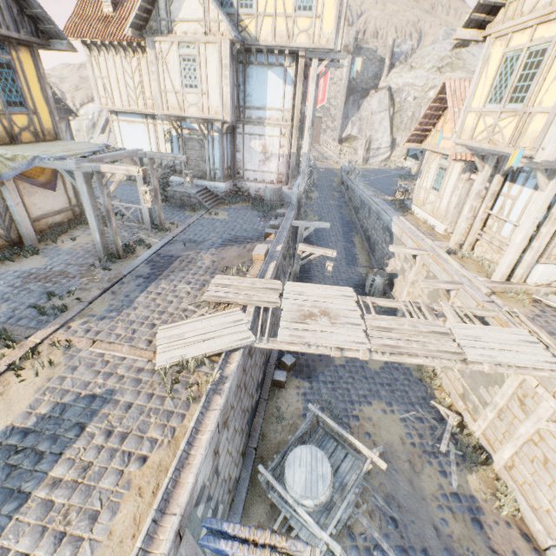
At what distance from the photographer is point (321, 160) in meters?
31.0

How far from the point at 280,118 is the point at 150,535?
15547 mm

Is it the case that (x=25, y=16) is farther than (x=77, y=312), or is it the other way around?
(x=25, y=16)

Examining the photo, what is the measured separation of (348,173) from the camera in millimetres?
24016

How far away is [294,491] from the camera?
527 centimetres

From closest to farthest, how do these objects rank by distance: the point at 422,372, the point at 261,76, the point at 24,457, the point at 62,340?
1. the point at 24,457
2. the point at 62,340
3. the point at 422,372
4. the point at 261,76

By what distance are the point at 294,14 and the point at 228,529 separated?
16.3 meters

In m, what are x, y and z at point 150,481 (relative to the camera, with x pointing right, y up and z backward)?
(-1.80, -2.89, -3.94)

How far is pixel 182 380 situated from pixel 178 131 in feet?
43.7

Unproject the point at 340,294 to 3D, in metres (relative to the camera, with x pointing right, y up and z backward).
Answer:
(1.79, -0.48, -7.88)

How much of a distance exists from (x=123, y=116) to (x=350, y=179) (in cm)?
1637

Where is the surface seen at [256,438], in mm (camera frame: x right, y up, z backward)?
(-568, -4277, -7418)

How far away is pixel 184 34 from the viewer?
12297 millimetres

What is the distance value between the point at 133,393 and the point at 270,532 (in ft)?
10.4

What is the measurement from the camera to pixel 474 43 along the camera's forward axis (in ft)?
141

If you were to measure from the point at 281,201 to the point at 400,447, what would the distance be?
473 inches

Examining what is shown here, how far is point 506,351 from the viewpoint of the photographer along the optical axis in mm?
6359

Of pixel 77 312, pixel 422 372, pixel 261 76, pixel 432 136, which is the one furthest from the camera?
pixel 432 136

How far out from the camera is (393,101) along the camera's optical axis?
1692 inches

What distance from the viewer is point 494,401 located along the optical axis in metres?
7.56

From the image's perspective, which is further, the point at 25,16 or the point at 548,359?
the point at 25,16

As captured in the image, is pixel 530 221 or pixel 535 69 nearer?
pixel 535 69

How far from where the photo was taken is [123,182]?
1759 cm
